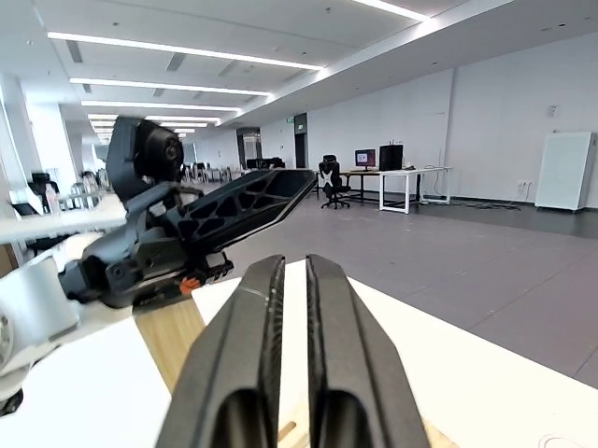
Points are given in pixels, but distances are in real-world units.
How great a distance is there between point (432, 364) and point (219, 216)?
40.4 cm

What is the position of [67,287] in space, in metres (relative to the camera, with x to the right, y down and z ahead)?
(-0.137, 0.027, 0.168)

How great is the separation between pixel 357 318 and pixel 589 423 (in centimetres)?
43.5

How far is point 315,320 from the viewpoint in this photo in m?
0.066

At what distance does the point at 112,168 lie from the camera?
16.8 centimetres

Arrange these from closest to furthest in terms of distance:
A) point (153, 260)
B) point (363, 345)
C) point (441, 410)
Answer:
point (363, 345), point (153, 260), point (441, 410)

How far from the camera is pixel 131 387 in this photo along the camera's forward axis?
1.360 feet

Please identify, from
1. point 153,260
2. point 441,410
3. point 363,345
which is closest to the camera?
point 363,345

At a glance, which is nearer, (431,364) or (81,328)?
(81,328)

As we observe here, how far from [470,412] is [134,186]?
0.421 metres

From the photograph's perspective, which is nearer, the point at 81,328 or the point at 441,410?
the point at 81,328

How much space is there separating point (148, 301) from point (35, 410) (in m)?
0.391

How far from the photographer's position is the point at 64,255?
0.593 feet

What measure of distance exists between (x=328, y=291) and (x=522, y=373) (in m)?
0.467

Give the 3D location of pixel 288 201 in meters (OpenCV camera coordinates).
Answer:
(-0.005, -0.022, 0.152)

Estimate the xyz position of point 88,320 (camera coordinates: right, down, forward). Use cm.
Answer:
(-13.0, 4.9, 17.6)

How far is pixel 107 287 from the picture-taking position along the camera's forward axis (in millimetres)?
170

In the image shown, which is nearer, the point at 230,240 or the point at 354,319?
the point at 354,319

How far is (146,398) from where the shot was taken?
39.5 centimetres

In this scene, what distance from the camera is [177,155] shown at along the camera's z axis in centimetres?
18.1

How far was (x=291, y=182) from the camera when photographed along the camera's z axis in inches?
6.00

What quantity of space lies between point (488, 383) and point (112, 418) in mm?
495

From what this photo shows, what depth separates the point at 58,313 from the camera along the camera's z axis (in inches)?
6.63
